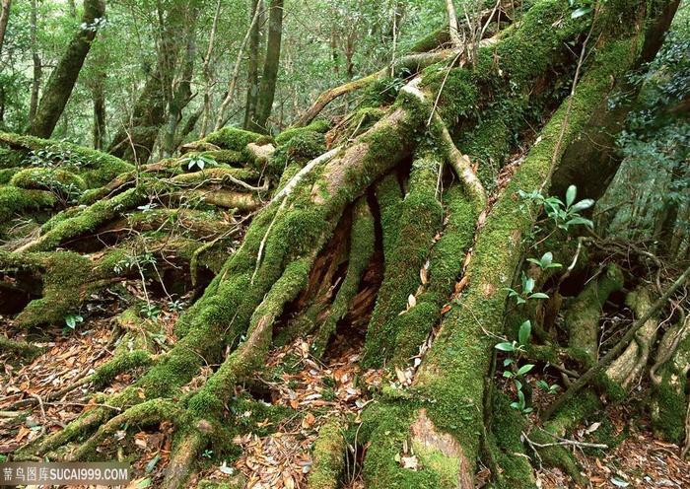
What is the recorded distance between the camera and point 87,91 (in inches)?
517

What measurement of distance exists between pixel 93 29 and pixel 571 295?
9135mm

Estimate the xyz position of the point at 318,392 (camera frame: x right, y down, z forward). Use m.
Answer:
(-0.21, 1.22, 3.40)

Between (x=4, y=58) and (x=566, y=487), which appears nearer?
(x=566, y=487)

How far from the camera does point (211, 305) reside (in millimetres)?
3629

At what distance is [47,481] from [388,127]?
399cm

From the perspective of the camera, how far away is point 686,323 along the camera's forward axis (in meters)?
5.20

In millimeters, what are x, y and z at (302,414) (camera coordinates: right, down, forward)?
(-331, 1313, 3195)

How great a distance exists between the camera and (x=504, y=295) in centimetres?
331

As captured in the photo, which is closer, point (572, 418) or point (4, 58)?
point (572, 418)

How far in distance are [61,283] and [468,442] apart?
13.8 feet

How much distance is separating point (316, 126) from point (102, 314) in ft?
11.1

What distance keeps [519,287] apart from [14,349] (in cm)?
489

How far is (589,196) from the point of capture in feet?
19.2

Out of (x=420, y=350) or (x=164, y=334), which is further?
(x=164, y=334)

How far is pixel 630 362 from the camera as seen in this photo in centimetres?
486

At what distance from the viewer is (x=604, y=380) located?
4.39 metres

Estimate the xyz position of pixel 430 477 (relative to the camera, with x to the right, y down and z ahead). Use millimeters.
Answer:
(483, 1322, 2346)

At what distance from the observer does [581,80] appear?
491cm

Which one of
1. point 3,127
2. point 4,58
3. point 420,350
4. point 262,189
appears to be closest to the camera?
point 420,350

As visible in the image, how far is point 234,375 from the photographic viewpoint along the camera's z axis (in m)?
3.12

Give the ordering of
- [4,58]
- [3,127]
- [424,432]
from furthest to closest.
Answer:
1. [4,58]
2. [3,127]
3. [424,432]

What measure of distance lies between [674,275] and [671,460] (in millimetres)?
2951
